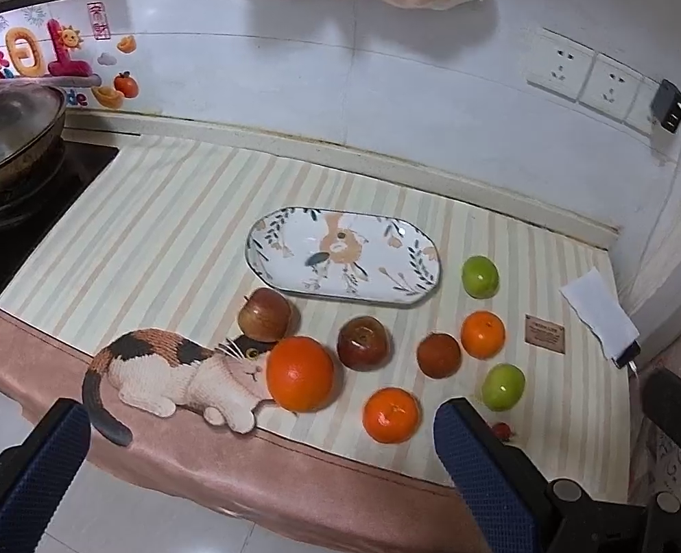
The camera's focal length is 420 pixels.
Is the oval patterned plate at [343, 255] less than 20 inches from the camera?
no
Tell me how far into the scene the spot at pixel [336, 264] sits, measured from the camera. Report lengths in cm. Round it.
about 61 centimetres
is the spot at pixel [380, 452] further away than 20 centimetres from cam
yes
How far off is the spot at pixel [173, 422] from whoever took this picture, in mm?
about 445 millimetres
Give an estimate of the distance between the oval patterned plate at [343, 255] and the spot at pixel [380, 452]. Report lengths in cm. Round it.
about 29 centimetres
